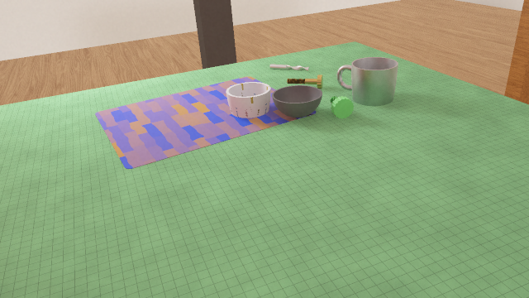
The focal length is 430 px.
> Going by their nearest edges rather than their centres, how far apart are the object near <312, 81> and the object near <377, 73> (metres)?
0.044
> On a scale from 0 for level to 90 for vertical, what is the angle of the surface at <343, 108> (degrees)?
90
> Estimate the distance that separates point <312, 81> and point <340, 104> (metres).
0.169
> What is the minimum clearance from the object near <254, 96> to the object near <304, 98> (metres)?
0.007
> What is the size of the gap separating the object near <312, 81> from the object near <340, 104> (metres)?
0.106
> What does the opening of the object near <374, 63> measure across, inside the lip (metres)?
0.080
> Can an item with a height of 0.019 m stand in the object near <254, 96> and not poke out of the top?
Yes
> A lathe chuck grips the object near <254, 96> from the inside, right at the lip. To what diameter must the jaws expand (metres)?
0.075
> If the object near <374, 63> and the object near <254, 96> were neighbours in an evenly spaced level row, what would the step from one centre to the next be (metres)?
0.242
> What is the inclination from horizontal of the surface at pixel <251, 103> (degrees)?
84
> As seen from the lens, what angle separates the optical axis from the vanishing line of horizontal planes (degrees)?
28
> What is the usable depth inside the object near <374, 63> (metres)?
0.068
